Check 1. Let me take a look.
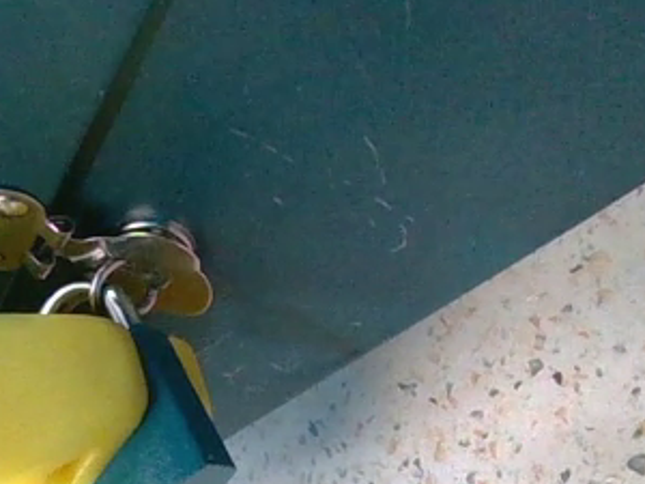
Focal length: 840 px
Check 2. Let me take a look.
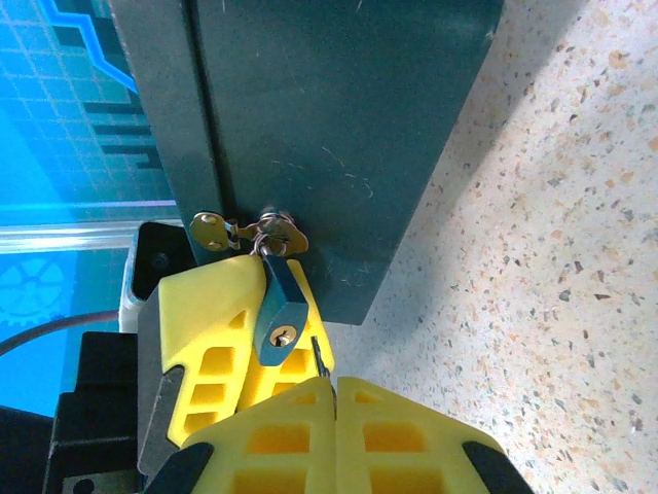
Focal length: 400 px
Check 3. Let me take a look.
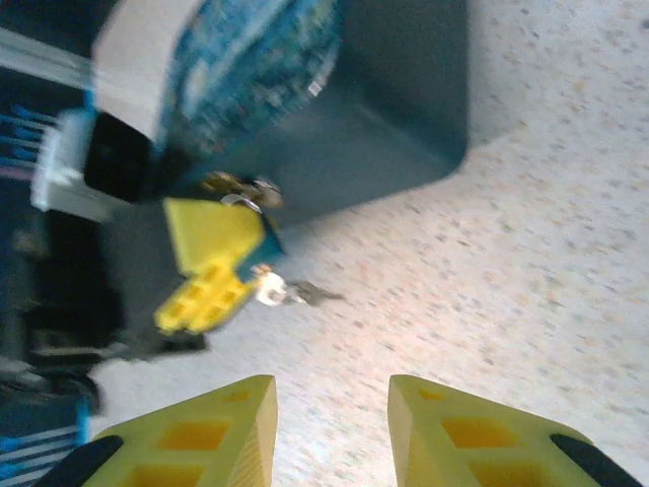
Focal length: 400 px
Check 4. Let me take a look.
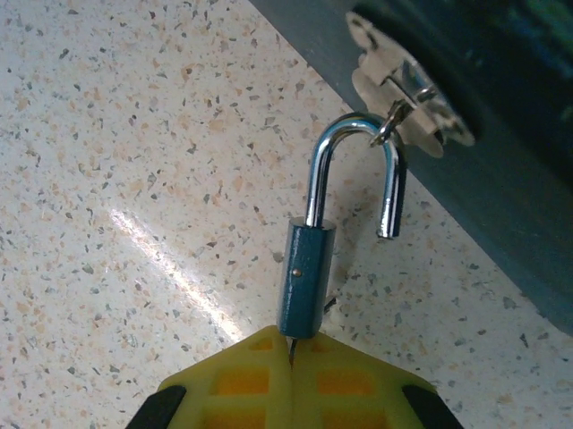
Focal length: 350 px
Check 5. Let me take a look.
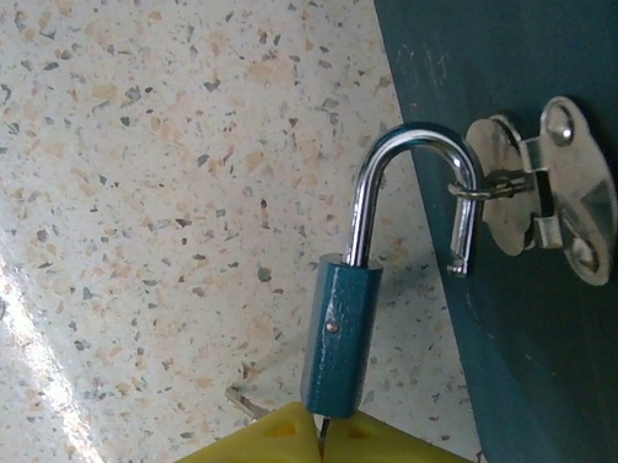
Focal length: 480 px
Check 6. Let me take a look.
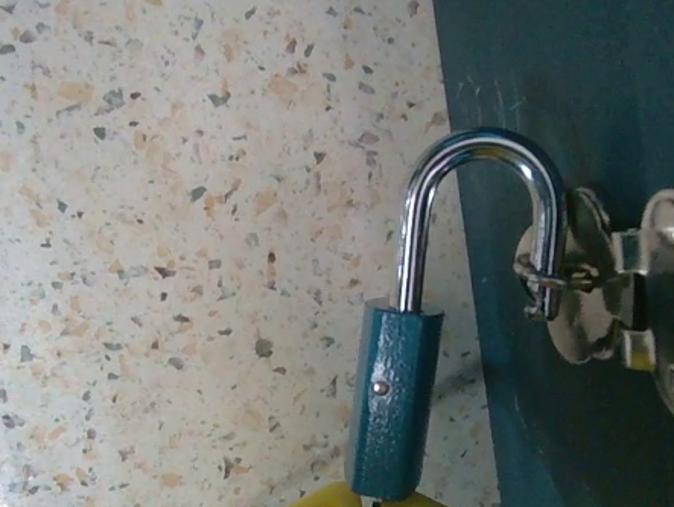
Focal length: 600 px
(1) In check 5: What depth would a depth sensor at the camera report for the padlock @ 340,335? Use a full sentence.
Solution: The camera sees the padlock @ 340,335 at a depth of 7.4 cm.
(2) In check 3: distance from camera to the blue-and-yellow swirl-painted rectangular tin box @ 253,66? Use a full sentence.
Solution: The distance between the lens and the blue-and-yellow swirl-painted rectangular tin box @ 253,66 is 15.1 cm.
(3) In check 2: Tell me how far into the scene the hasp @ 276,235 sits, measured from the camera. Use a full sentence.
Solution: Relative to the camera, the hasp @ 276,235 sits at a depth of 13.1 cm.
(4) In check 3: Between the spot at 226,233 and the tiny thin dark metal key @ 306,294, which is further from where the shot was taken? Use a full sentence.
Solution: From the camera's viewpoint, the farther of the tiny thin dark metal key @ 306,294 and the spot at 226,233 is the tiny thin dark metal key @ 306,294.
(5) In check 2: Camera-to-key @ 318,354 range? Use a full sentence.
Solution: The estimated depth of the key @ 318,354 from the camera is 13.2 cm.
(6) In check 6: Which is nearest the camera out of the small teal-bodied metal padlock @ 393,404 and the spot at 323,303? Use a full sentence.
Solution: For the small teal-bodied metal padlock @ 393,404 versus the spot at 323,303, closer to the camera is the small teal-bodied metal padlock @ 393,404.
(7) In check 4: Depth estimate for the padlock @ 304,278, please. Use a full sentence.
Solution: The distance from the camera to the padlock @ 304,278 is 7.4 cm.
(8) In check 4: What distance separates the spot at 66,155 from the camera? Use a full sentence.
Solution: In camera coordinates, the spot at 66,155 has a depth of 12.5 cm.
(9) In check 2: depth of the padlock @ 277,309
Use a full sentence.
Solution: The estimated depth of the padlock @ 277,309 from the camera is 11.0 cm.
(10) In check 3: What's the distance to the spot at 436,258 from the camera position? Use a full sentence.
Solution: Measured from the camera, the spot at 436,258 is 19.7 cm away.
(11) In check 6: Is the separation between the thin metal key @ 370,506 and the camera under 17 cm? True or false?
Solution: true
